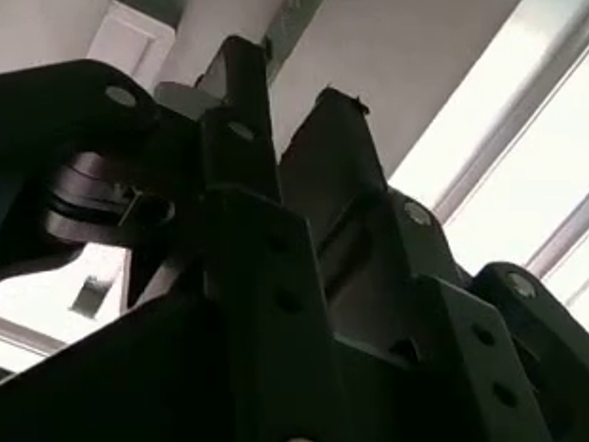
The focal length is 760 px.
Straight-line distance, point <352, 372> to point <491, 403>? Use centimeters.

1.6 centimeters

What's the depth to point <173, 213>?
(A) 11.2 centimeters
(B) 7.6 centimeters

(A) 11.2 centimeters

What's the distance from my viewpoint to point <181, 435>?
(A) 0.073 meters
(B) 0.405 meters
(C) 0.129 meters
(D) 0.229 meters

(A) 0.073 meters

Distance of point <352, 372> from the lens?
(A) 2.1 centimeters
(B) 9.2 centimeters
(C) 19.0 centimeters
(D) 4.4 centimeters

(B) 9.2 centimeters

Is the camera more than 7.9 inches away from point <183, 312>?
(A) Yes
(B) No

(B) No

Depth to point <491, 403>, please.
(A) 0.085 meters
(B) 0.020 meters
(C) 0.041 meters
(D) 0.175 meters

(A) 0.085 meters

